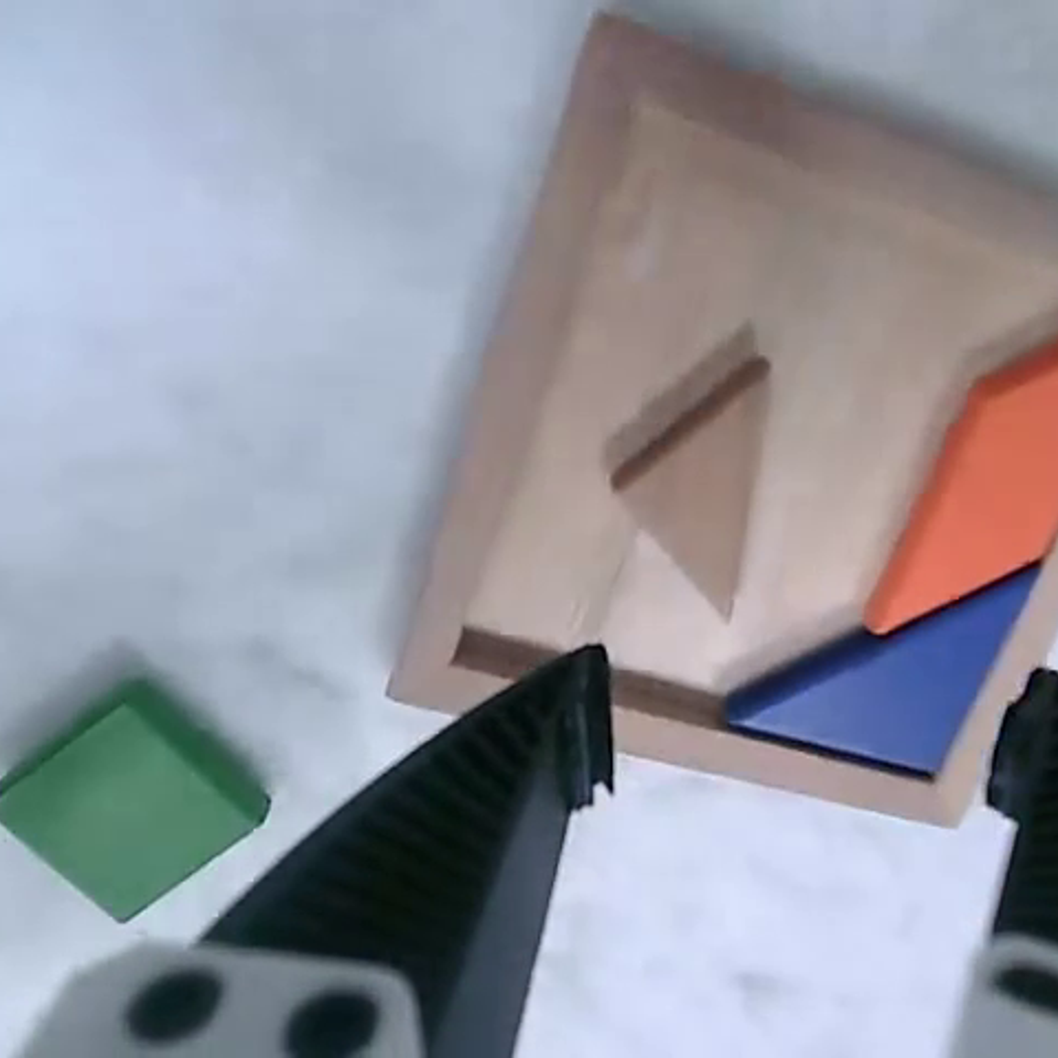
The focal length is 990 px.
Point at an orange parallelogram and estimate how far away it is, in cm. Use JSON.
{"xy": [1017, 474], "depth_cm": 18.6}
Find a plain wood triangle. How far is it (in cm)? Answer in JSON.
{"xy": [697, 463], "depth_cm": 17.9}
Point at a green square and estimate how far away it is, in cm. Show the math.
Position in the image: (124, 794)
Endpoints: (68, 727), (191, 874)
Size in pixels = √((191 − 68)² + (874 − 727)²) = 192 px
Physical size ≈ 3.5 cm
Distance = focal length × physical size ÷ size in pixels = 990 × 3.5 ÷ 192 = 18.0 cm
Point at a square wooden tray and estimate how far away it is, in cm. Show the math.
Position in the image: (532, 419)
Endpoints: (716, 771), (921, 124)
Size in pixels = √((921 − 716)² + (771 − 124)²) = 679 px
Physical size ≈ 12.4 cm
Distance = focal length × physical size ÷ size in pixels = 990 × 12.4 ÷ 679 = 18.1 cm
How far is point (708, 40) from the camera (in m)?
0.153
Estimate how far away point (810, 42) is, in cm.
15.6
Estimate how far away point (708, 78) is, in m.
0.154
